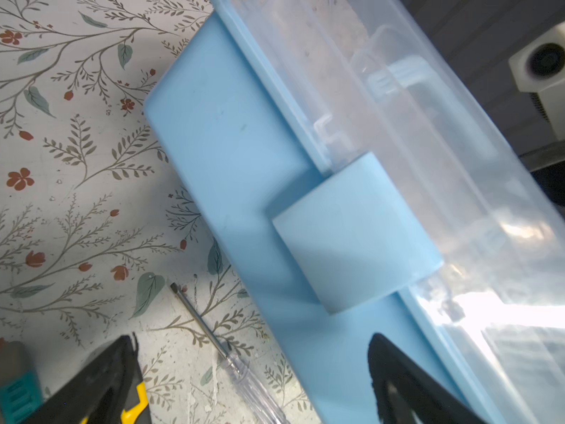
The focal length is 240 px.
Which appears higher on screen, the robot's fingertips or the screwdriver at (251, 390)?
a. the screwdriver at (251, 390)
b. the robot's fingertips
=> b
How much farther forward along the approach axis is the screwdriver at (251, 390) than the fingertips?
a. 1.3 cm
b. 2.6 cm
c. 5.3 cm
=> c
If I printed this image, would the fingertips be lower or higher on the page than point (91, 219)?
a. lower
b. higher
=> a
